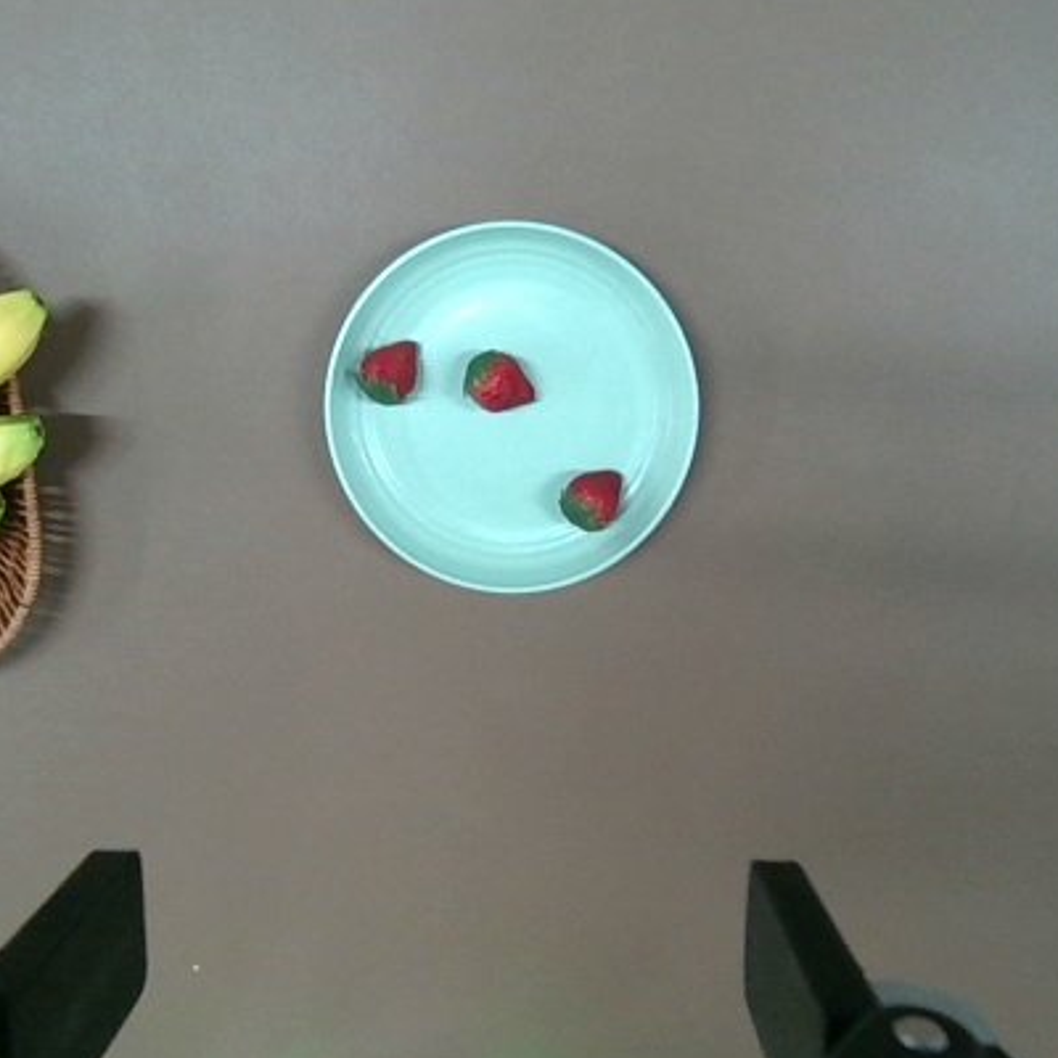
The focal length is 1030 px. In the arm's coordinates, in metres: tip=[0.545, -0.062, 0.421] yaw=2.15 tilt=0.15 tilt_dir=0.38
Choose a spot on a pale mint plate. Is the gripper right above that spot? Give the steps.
Pale mint plate: pixel (458, 482)
Where the gripper would land: (514, 465)
Error right in the picture ≈ -0.031 m
Error up in the picture ≈ -0.009 m
Picture right, in the arm's axes = (cos(yaw), sin(yaw)) = (cos(2.15), sin(2.15)) = (-0.547, 0.837)
Picture up, in the arm's axes = (-sin(yaw), cos(yaw)) = (-0.837, -0.547)
Move = error right × picture right + error up × picture up = -0.031 × (-0.547, 0.837) + (-0.009) × (-0.837, -0.547) = (0.024, -0.021) m
New position = tip + move = (0.545, -0.062) + (0.024, -0.021) = (0.569, -0.083) m
Length of the move = √(0.024² + (-0.021)²) = 0.032 m
Lined up (within 0.02 m)? 0.032 ≥ 0.02, so no
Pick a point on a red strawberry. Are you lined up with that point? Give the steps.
Red strawberry: pixel (498, 387)
Where the gripper would land: (514, 465)
Error right in the picture ≈ -0.006 m
Error up in the picture ≈ 0.047 m
Picture right, in the arm's axes = (cos(yaw), sin(yaw)) = (cos(2.15), sin(2.15)) = (-0.547, 0.837)
Picture up, in the arm's axes = (-sin(yaw), cos(yaw)) = (-0.837, -0.547)
Move = error right × picture right + error up × picture up = -0.006 × (-0.547, 0.837) + 0.047 × (-0.837, -0.547) = (-0.036, -0.031) m
New position = tip + move = (0.545, -0.062) + (-0.036, -0.031) = (0.509, -0.093) m
Length of the move = √((-0.036)² + (-0.031)²) = 0.048 m
Lined up (within 0.02 m)? 0.048 ≥ 0.02, so no
